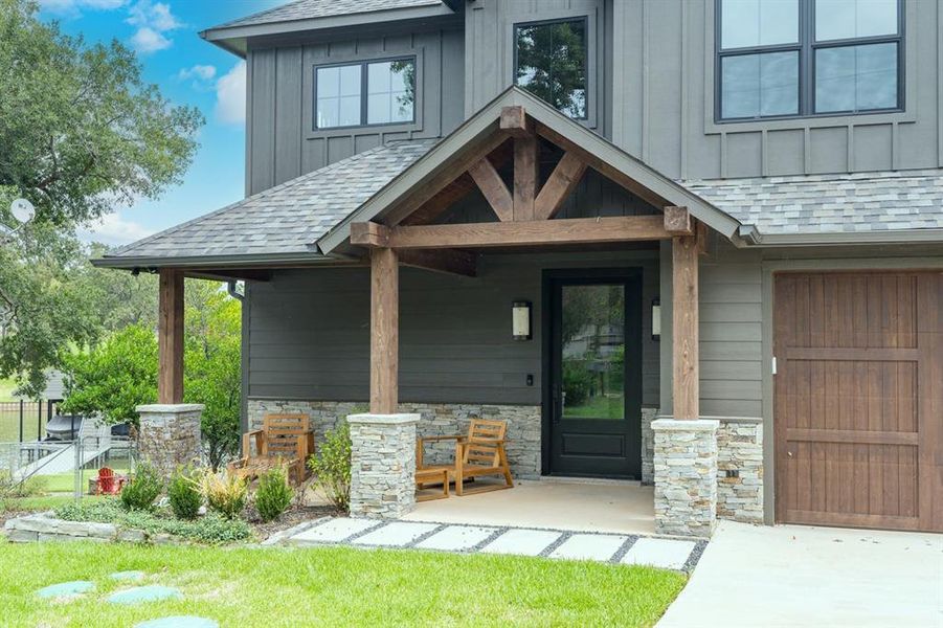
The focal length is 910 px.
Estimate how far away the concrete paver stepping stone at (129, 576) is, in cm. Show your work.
Edges: (109, 576), (145, 576)
True span ≈ 24.6 cm
Apparent span = 145 - 109 = 36 px
Distance = focal length × true span / apparent span = 910 × 24.6 / 36 = 621.8 cm
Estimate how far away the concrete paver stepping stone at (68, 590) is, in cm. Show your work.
Edges: (36, 593), (94, 586)
True span ≈ 38.4 cm
Apparent span = √((94 - 36)² + (593 - 586)²) = 58 px
Distance = focal length × true span / apparent span = 910 × 38.4 / 58 = 602.5 cm
